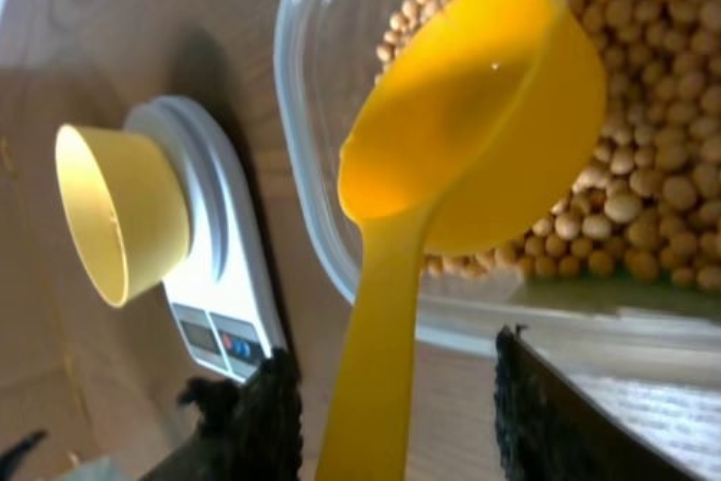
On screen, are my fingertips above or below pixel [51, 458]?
above

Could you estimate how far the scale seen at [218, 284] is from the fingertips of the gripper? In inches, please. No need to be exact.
~10 in

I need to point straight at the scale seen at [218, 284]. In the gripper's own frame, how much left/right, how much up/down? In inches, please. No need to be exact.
5 in left, then 4 in down

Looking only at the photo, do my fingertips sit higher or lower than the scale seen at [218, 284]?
lower

